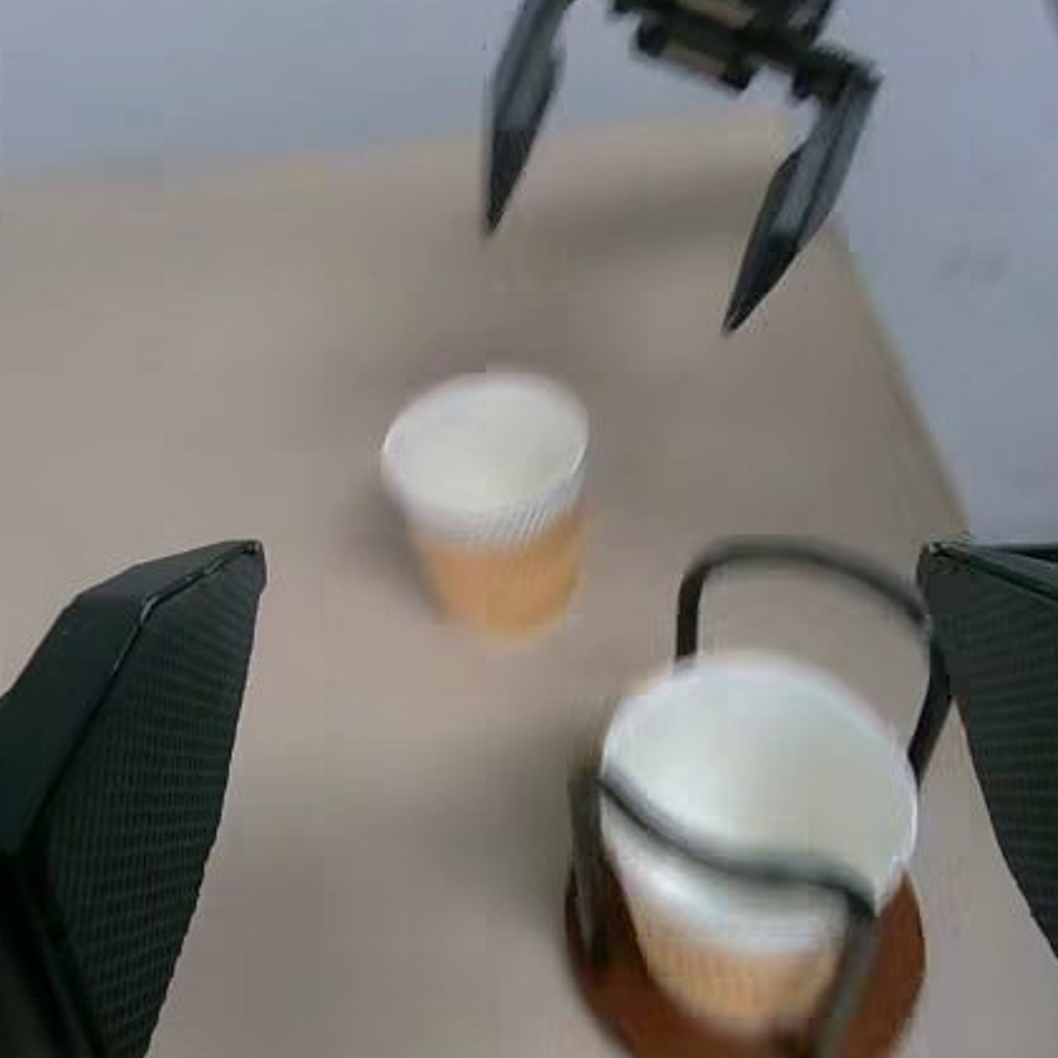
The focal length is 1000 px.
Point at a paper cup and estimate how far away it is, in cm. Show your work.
Pixel: (482, 457)
Edges: (484, 374), (484, 628)
Size in the image = 628 - 374 = 254 px
True size ~ 9.9 cm
Distance = focal length * true size / size in the image = 1000 * 9.9 / 254 = 39.0 cm
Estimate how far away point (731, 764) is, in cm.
26.3
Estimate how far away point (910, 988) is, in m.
0.281
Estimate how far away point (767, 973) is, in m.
0.236
